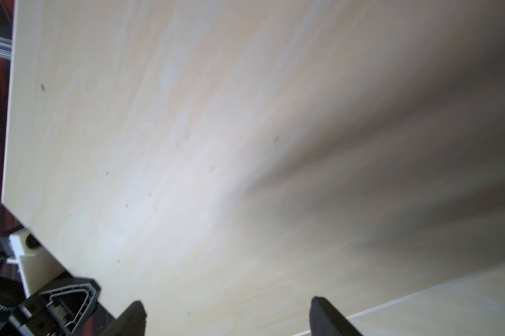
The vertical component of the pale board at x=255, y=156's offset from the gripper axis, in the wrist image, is 0.05 metres up.
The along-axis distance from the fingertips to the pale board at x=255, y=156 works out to 0.06 metres.
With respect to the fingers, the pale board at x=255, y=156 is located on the right.
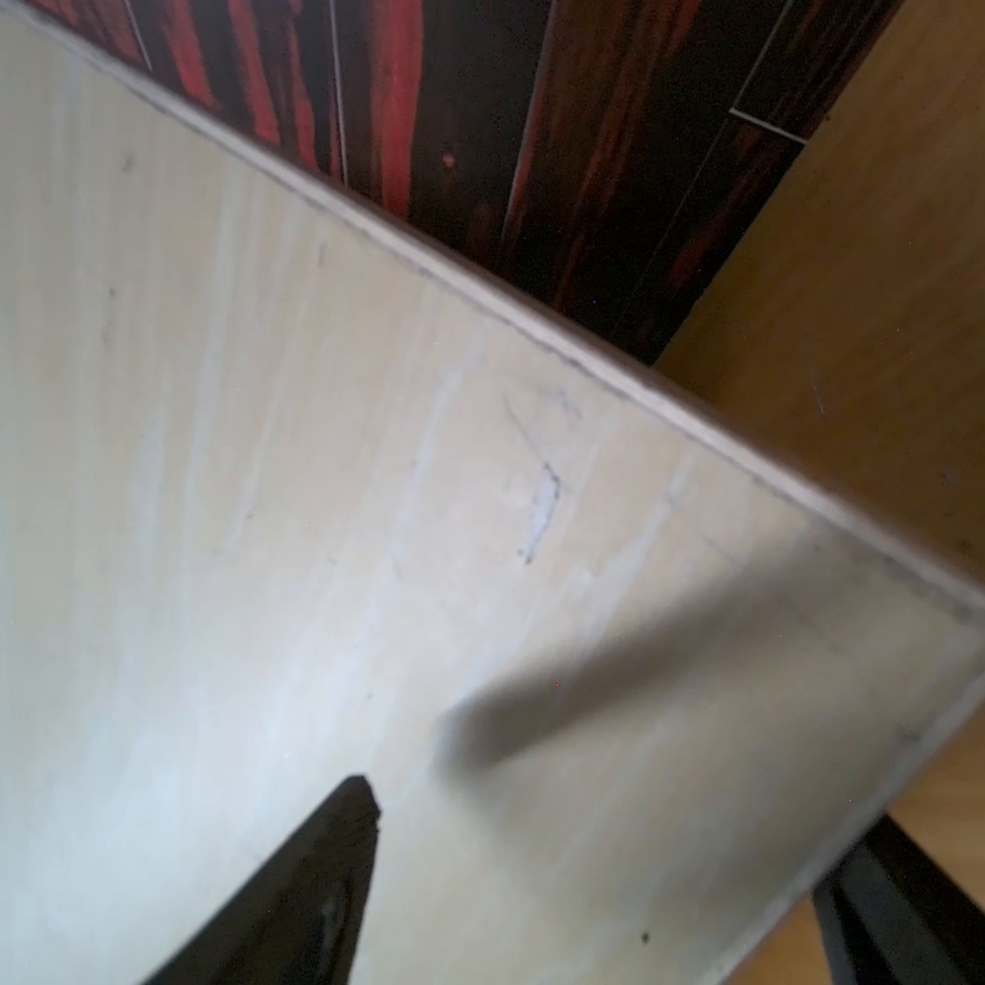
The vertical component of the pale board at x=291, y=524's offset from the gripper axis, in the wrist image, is 0.03 metres up.
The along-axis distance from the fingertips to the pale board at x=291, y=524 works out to 0.03 metres.
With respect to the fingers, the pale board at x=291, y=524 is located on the left.
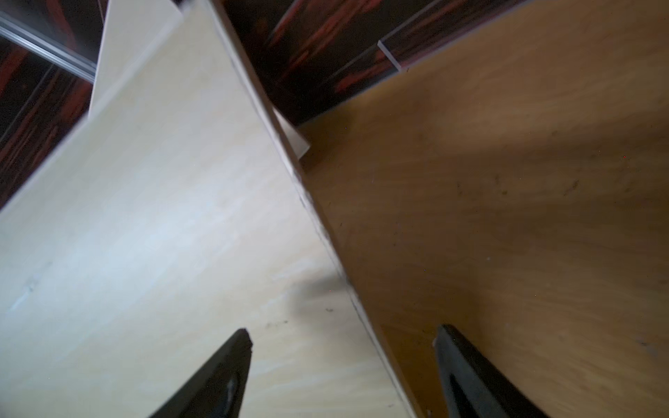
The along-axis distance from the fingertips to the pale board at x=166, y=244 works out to 0.04 metres.
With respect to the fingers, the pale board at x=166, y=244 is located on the left.
